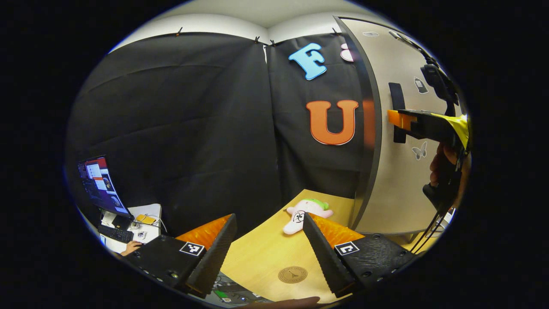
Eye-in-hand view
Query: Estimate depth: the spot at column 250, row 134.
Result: around 85.6 centimeters
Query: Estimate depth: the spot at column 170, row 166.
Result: around 59.1 centimeters
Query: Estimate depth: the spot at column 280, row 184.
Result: around 110.1 centimeters
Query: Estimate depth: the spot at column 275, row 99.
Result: around 96.0 centimeters
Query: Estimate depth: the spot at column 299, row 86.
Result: around 85.2 centimeters
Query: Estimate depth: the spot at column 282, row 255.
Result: around 37.3 centimeters
